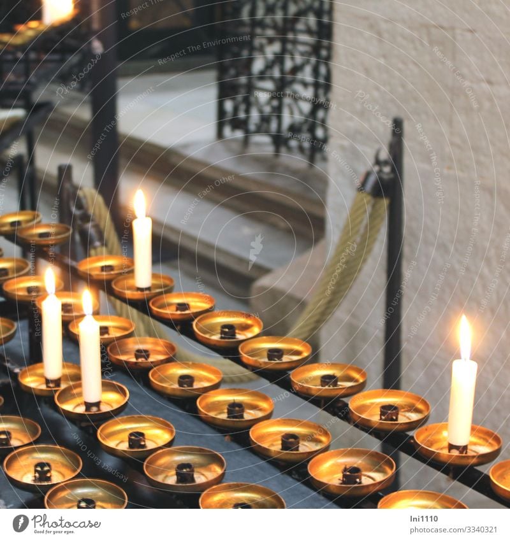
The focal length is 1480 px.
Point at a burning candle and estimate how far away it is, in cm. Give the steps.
Position in the image: (462, 394)
Edge pixels: (458, 451), (465, 316)
Span in the image = sqrt((465 - 458)^2 + (451 - 316)^2) = 135 px
Actual span: about 11.2 cm
Depth = focal length * actual span / span in the image = 1480 * 11.2 / 135 = 122.8 cm
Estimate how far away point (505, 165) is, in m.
1.811
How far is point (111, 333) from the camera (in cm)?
144.8
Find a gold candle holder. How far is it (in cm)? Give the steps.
Position in the image: (419, 500)
Edge pixels: (379, 500), (466, 506)
Span in the image = sqrt((466 - 379)^2 + (506 - 500)^2) = 87 px
Actual span: about 7.3 cm
Depth = focal length * actual span / span in the image = 1480 * 7.3 / 87 = 124.2 cm
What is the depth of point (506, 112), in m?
1.787
